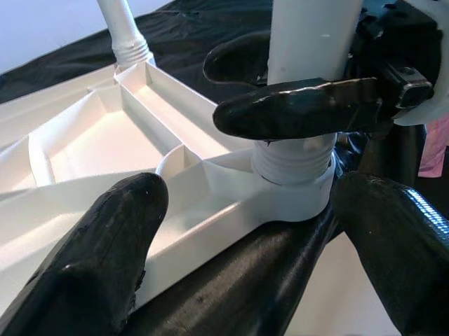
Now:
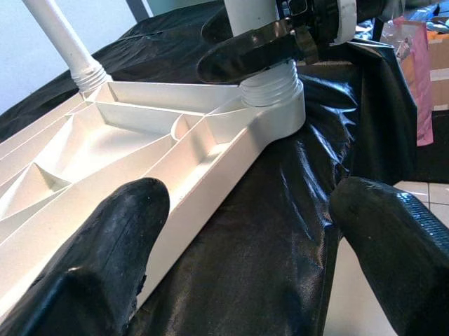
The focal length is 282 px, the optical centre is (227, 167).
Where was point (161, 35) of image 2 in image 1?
[196, 15]
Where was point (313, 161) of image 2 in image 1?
hidden
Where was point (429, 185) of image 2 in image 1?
hidden
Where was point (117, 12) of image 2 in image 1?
out of view
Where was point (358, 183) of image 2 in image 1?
on the gripper
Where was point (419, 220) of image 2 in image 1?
on the gripper
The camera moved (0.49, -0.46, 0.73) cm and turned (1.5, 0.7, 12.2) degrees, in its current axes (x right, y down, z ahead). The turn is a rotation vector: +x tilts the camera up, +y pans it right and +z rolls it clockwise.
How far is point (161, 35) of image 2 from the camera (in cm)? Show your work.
Match in image 1: (196, 15)
Lens distortion: small
Without the rotation = (196, 15) rotated by (-1.5, -0.7, -12.2) degrees = (163, 34)
Disparity in x = 163 - 161 = 2 px, too small to triangulate
Estimated depth ≈ 64.0 cm
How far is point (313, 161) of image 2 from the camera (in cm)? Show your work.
Match in image 1: hidden, so can't triangulate
Estimated depth ≈ 21.9 cm
